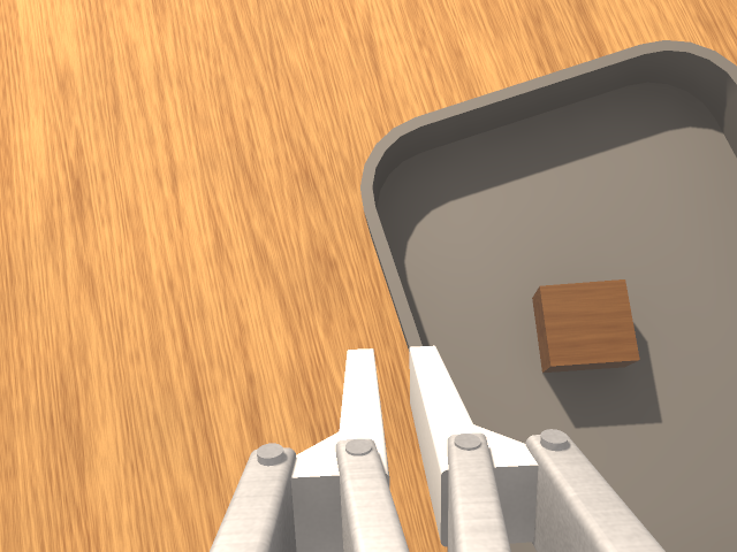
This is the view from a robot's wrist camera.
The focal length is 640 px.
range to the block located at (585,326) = 26.3 cm
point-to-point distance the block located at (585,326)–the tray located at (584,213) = 6.2 cm
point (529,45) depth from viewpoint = 32.9 cm
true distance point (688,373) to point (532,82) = 14.6 cm
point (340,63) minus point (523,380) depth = 5.7 cm
